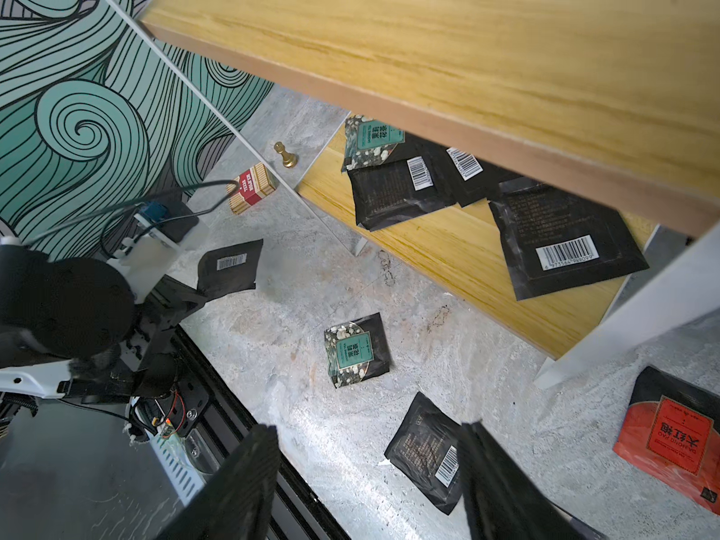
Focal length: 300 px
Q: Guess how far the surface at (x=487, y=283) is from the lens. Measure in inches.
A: It's about 8.9in away.
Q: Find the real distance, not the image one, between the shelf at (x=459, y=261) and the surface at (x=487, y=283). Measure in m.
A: roughly 0.026m
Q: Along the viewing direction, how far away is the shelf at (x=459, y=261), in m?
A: It's roughly 0.238m from the lens.
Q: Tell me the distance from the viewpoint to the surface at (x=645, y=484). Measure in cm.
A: 27.8cm.
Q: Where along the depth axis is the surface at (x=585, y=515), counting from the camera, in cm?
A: I'd estimate 28.6cm.
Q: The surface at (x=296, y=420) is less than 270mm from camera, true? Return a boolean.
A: false
